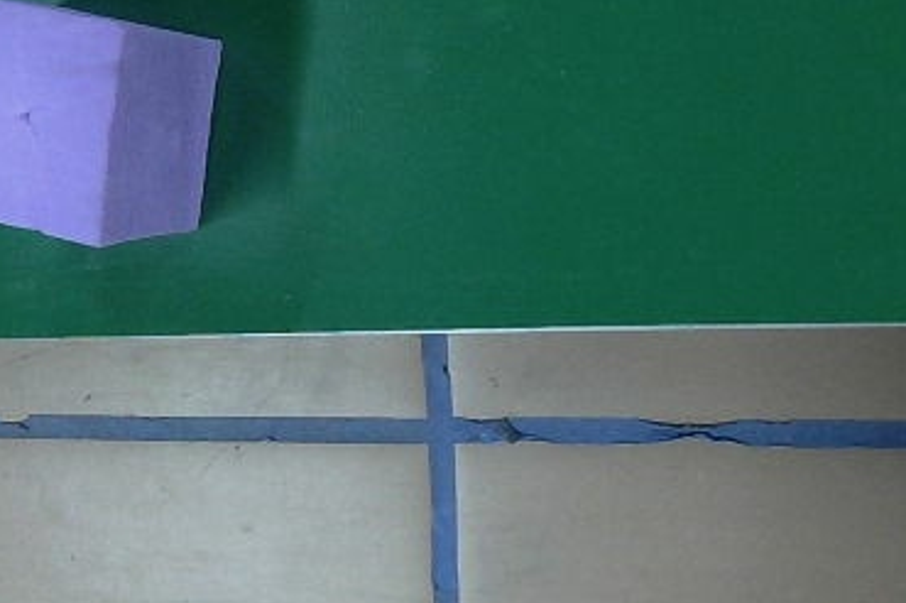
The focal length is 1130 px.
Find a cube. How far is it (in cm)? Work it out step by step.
Location: (64, 113)
Edges: (40, 232), (82, 12)
Apparent span = √((82 - 40)² + (232 - 12)²) = 224 px
Real span ≈ 6.1 cm
Depth = focal length × real span / apparent span = 1130 × 6.1 / 224 = 30.8 cm
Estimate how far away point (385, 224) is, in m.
0.344
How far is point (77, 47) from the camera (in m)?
0.302
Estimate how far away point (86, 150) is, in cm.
30.7
